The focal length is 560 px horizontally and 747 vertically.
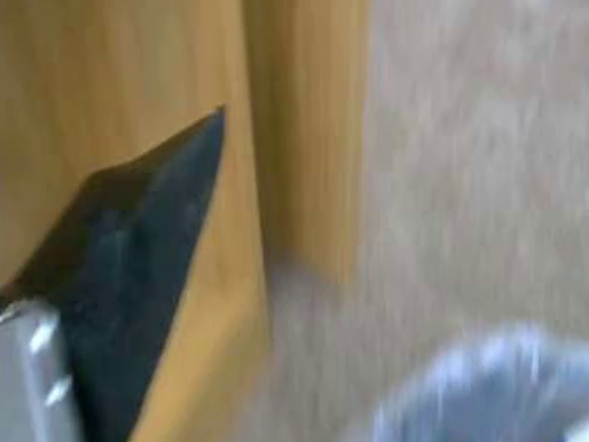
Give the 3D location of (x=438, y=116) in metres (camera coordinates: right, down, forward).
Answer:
(0.228, -0.124, 0.860)

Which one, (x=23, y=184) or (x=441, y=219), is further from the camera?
(x=441, y=219)

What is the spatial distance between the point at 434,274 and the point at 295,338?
7.36 inches

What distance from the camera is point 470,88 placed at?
887 millimetres

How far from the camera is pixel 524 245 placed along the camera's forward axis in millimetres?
701

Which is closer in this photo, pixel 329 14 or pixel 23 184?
pixel 329 14

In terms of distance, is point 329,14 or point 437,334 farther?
point 437,334

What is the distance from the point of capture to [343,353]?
2.134 ft

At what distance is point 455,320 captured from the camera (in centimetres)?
65.7

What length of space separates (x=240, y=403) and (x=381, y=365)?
16.4cm

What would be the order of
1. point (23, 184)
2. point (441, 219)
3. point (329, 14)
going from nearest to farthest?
point (329, 14) < point (23, 184) < point (441, 219)

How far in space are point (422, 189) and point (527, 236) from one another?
15.4 centimetres

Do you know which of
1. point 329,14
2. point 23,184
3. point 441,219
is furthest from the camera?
point 441,219

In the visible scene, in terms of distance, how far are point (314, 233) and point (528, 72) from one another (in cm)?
52.1

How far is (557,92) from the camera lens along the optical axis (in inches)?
33.81

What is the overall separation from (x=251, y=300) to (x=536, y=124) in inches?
21.21

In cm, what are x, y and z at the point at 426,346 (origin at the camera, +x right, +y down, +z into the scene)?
(15.4, 10.8, 64.3)

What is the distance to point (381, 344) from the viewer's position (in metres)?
0.652

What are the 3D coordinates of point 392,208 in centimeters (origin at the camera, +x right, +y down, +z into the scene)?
(13.6, -1.3, 76.5)

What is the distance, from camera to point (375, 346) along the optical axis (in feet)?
2.134

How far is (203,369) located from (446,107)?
0.539 meters

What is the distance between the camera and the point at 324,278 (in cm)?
65.6

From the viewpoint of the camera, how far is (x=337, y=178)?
1.710 ft
